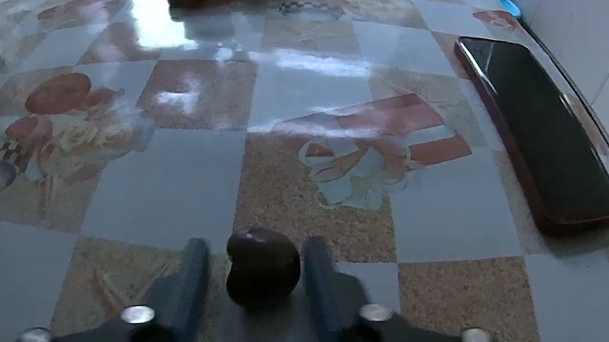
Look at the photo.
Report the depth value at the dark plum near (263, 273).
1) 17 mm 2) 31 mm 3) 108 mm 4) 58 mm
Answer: 3) 108 mm
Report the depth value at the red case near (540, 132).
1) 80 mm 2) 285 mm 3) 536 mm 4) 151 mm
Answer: 4) 151 mm
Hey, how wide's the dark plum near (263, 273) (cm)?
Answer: 2.3 cm.
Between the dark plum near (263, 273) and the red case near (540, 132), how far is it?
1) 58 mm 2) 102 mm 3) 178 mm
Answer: 3) 178 mm
